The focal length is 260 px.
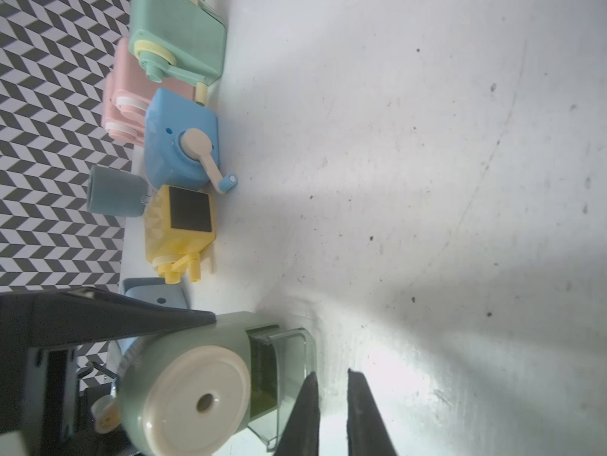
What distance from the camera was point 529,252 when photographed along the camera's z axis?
89 mm

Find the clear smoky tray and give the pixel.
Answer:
(290, 378)

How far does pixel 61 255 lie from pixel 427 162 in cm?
71.6

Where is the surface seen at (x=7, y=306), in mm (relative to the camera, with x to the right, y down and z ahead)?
(-124, 30, 109)

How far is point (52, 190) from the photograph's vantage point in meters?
0.535

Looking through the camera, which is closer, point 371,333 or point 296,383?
point 371,333

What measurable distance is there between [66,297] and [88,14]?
723 mm

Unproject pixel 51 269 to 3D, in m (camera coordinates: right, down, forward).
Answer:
(-0.522, 0.081, 0.539)

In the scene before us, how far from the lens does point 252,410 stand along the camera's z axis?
5.53 inches

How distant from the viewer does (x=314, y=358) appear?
0.149 m

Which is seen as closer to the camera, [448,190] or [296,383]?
[448,190]

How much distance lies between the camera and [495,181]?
3.88 inches

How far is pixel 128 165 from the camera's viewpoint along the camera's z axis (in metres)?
0.620

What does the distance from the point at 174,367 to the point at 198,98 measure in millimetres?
266

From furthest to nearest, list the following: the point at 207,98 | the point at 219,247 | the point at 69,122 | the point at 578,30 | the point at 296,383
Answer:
the point at 69,122 > the point at 207,98 > the point at 219,247 > the point at 296,383 > the point at 578,30

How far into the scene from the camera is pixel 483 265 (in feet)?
0.323

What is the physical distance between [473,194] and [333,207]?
0.072 meters

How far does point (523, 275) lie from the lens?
90 millimetres
